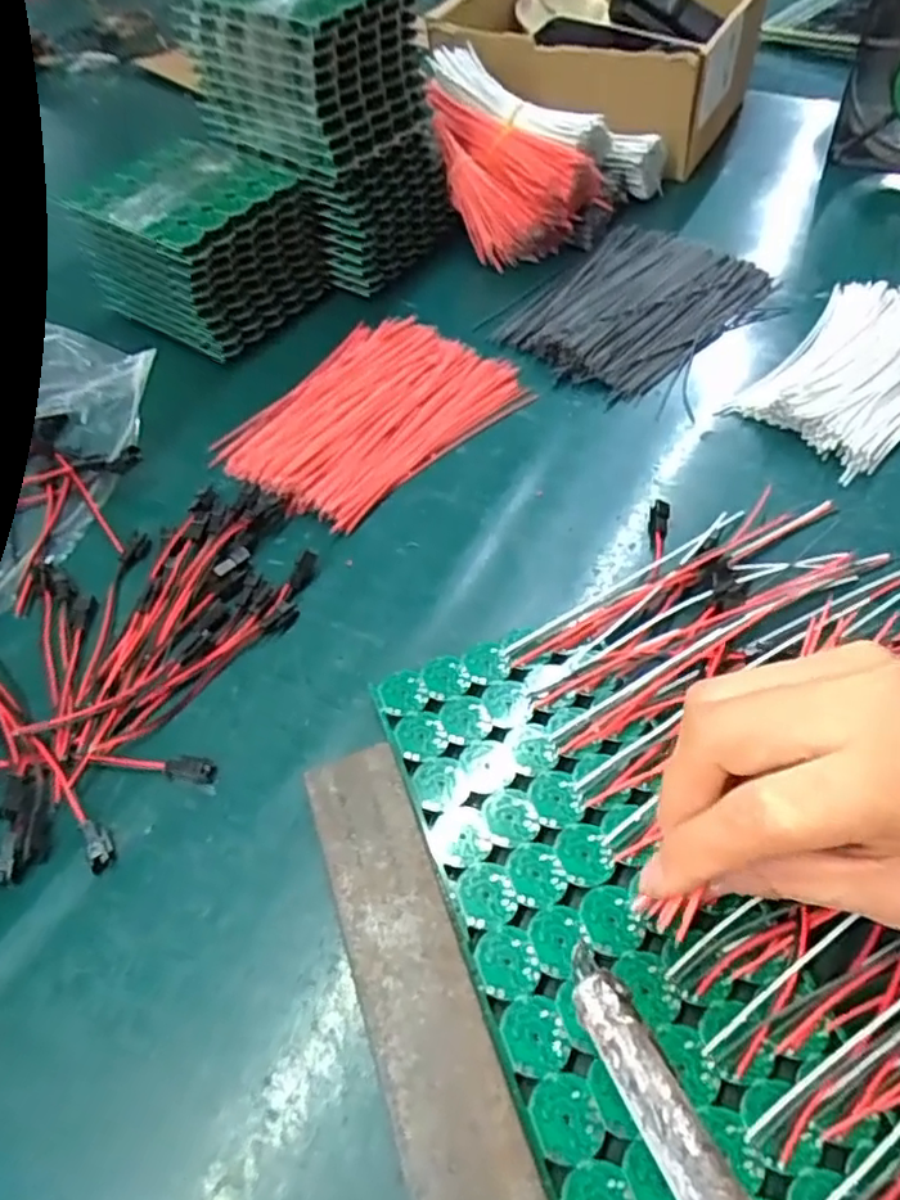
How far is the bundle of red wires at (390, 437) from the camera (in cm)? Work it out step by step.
Edge pixels: (213, 463), (528, 394)
Real span ≈ 17.9 cm
Span in the image = √((528 - 213)² + (463 - 394)²) = 322 px
Focal length ≈ 770 px
Distance = focal length × real span / span in the image = 770 × 17.9 / 322 = 42.8 cm
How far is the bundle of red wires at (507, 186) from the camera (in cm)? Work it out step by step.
Edge pixels: (429, 79), (517, 264)
Real span ≈ 14.2 cm
Span in the image = √((517 - 429)² + (264 - 79)²) = 205 px
Distance = focal length × real span / span in the image = 770 × 14.2 / 205 = 53.3 cm
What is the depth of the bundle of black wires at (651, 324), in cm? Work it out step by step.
Edge pixels: (494, 338), (773, 279)
Real span ≈ 17.5 cm
Span in the image = √((773 - 494)² + (338 - 279)²) = 285 px
Distance = focal length × real span / span in the image = 770 × 17.5 / 285 = 47.3 cm
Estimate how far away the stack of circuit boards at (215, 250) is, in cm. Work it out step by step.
Edge pixels: (104, 297), (309, 195)
Real span ≈ 14.1 cm
Span in the image = √((309 - 104)² + (297 - 195)²) = 229 px
Distance = focal length × real span / span in the image = 770 × 14.1 / 229 = 47.4 cm
